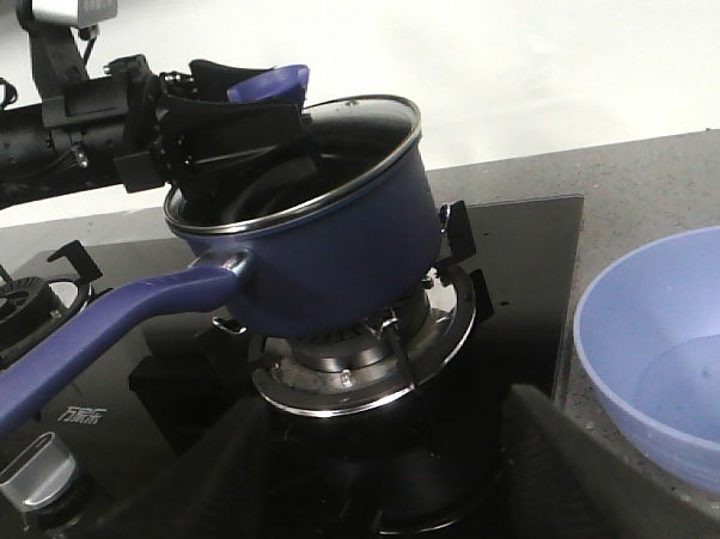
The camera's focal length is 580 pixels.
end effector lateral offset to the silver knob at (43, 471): left 229 millimetres
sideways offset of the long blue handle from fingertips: left 91 millimetres
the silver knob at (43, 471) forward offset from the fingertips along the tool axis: 231 millimetres
